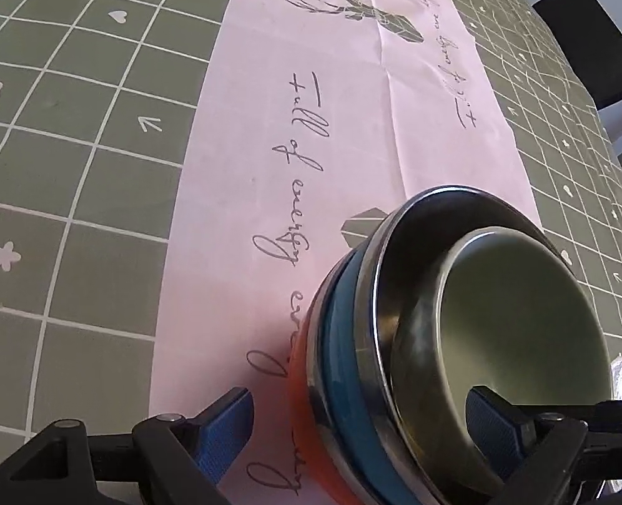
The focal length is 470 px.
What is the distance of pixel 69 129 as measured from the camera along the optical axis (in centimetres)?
21.9

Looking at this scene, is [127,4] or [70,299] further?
[127,4]

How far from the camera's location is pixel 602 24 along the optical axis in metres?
0.739

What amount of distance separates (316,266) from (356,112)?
0.470 ft

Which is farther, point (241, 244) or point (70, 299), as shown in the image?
point (241, 244)

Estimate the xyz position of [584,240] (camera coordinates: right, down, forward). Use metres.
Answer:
(0.272, -0.016, 0.409)

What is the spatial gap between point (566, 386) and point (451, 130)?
0.270 meters

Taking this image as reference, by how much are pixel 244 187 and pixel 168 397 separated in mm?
120

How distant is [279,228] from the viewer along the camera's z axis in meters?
0.248

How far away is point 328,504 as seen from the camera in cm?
18.4

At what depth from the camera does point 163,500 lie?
7.1cm

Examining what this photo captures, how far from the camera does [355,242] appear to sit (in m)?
0.265

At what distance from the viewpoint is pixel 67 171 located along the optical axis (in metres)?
0.208

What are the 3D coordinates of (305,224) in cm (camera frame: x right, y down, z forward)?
(-0.3, -1.5, 25.7)

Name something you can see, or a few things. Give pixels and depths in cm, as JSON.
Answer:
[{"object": "checked tablecloth", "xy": [44, 131], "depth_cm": 21.1}, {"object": "deer-print runner", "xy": [345, 55], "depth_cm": 36.7}]

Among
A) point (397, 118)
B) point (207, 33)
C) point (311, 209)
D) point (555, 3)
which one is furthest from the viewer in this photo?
point (555, 3)

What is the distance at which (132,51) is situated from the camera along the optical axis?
0.872ft

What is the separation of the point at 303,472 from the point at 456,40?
1.669ft
